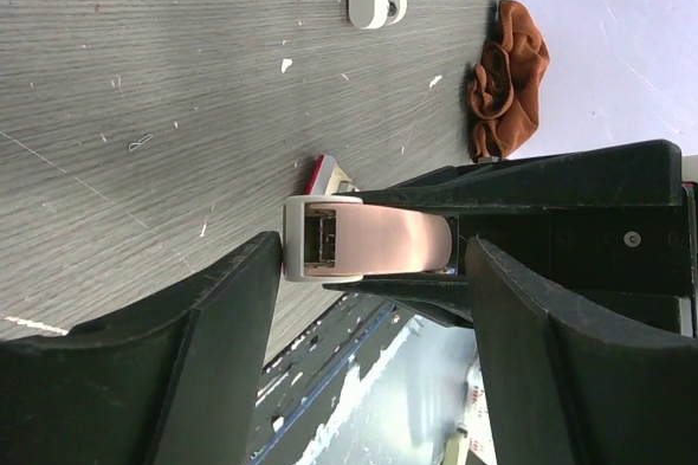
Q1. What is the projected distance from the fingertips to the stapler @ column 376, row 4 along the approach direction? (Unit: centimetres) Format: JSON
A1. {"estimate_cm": 20.5}

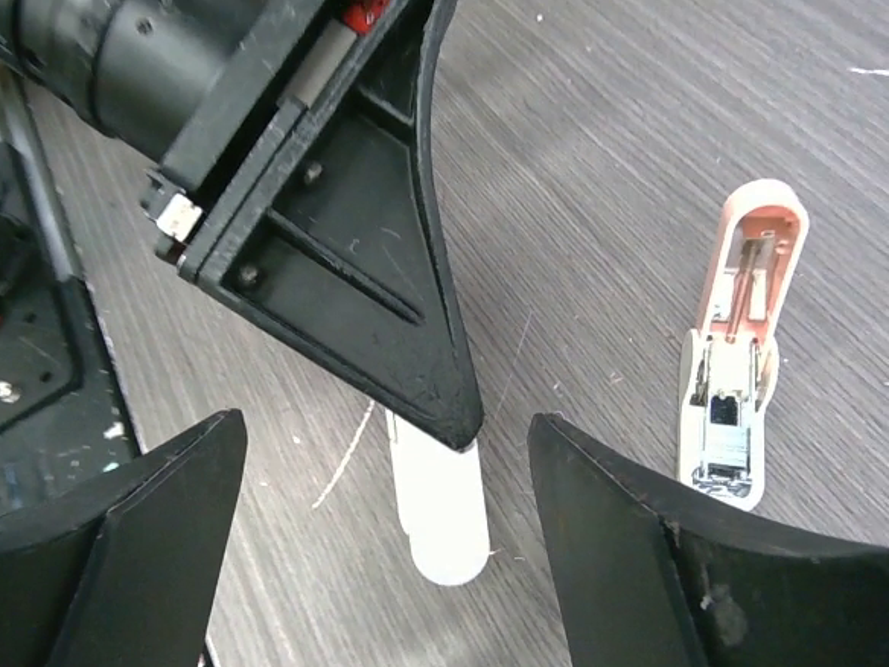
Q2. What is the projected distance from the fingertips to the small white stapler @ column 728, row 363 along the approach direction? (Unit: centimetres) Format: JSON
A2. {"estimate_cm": 5.1}

